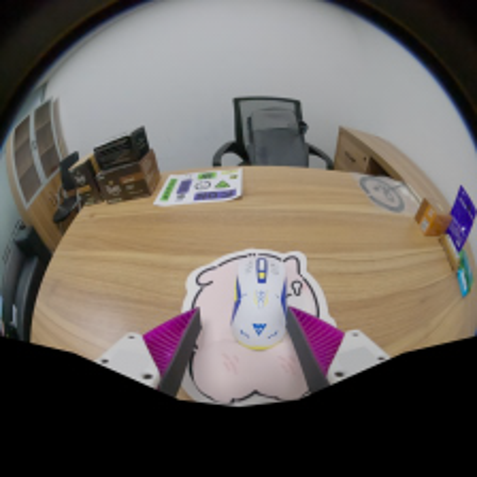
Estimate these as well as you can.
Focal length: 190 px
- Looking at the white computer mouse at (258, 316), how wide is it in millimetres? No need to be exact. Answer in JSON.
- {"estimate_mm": 58}
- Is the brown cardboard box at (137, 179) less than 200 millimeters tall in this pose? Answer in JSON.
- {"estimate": true}
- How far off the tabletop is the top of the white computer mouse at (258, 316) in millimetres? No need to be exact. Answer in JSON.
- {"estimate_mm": 41}
